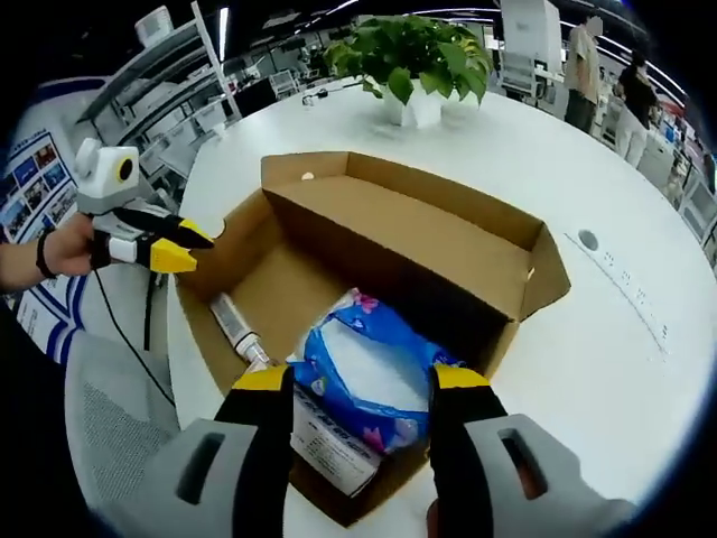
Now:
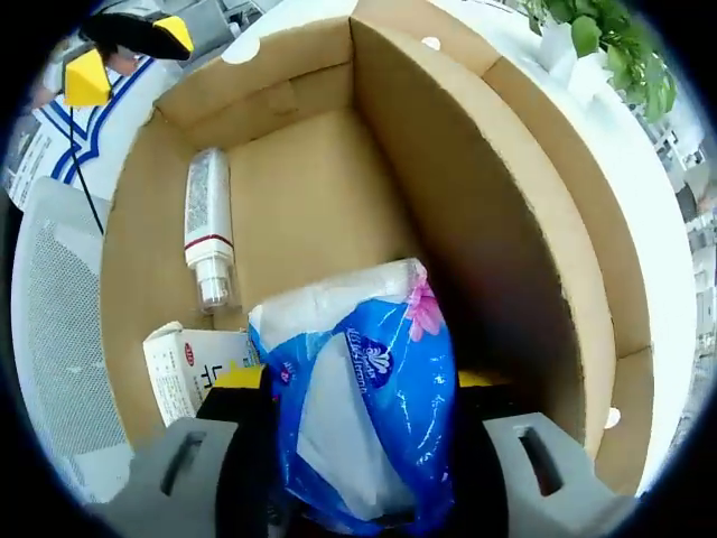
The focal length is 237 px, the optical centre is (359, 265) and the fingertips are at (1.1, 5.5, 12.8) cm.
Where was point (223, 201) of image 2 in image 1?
[241, 315]
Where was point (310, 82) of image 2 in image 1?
[259, 233]
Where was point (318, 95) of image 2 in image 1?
[266, 239]
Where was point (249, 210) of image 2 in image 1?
[260, 316]
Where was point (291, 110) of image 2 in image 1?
[257, 253]
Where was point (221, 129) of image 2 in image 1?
[221, 280]
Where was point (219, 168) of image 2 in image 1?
[230, 300]
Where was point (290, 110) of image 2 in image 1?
[256, 253]
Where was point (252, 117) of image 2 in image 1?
[236, 266]
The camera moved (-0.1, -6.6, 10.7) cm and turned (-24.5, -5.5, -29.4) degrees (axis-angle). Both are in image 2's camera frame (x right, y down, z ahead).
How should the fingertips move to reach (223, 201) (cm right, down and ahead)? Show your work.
In image 1: (241, 315)
Lens distortion: large, but it mostly cancels out here
Without the rotation = (241, 315) rotated by (24.5, 5.5, 29.4) degrees = (279, 156)
Shift in x = 279 - 223 = 56 px
Pixels from centre = 279 - 359 = -80 px
Depth = (focal length * move right - pixels from centre * move ahead) / shift = (237 * (-0.1) - (-80) * 10.7) / 56 = (-23.7 - (-856)) / 56 = 832.3 / 56 = 14.9 cm
Right of the camera ≈ -10.0 cm
Down from the camera ≈ -4.7 cm
Offset = (right, down, depth) - fingertips = (-10.0, -4.7, 14.9) - (1.1, 5.5, 12.8) = (-11.1, -10.2, 2.1) cm
Is that point where the fingertips would close? no
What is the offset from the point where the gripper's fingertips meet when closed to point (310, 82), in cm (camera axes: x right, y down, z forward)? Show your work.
In image 1: (259, 233)
Lens distortion: too large to triangulate
Estimated depth ≈ 13.4 cm
Right of the camera ≈ -3.6 cm
Down from the camera ≈ -13.6 cm
Offset = (right, down, depth) - fingertips = (-3.6, -13.6, 13.4) - (1.1, 5.5, 12.8) = (-4.7, -19.1, 0.6) cm
Is that point where the fingertips would close? no
